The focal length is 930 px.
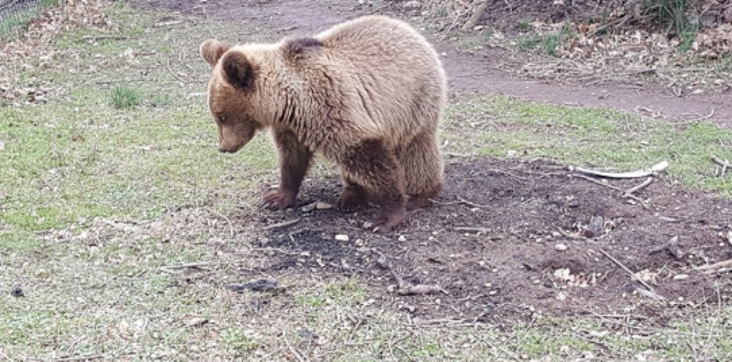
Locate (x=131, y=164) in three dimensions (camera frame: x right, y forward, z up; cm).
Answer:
(-173, 683, 12)

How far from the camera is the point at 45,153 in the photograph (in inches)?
274

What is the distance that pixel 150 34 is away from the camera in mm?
11590

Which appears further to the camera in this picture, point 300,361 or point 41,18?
point 41,18

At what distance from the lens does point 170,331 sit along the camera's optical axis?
4.36 meters

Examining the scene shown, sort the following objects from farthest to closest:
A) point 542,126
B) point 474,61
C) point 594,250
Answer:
1. point 474,61
2. point 542,126
3. point 594,250

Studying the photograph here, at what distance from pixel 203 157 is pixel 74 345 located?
2939 mm

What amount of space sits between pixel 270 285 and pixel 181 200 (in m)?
1.52

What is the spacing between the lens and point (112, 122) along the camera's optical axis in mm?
7965

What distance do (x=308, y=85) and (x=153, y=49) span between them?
5.86m

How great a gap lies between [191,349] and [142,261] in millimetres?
1082

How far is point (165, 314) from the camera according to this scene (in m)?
4.53

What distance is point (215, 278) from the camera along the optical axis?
4.93 metres

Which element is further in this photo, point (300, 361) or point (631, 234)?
point (631, 234)

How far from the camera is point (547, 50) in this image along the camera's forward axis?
33.4 feet

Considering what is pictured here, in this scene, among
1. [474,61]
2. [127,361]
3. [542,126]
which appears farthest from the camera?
[474,61]

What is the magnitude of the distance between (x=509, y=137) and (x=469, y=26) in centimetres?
403

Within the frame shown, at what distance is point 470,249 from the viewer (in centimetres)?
530

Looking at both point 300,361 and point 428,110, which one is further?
point 428,110

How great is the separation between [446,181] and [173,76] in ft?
13.8

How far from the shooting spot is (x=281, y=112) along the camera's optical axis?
5518 mm

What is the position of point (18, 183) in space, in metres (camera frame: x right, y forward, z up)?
(-2.39, 6.35, -0.01)

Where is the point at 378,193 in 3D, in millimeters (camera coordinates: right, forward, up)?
(77, 5571, -77)
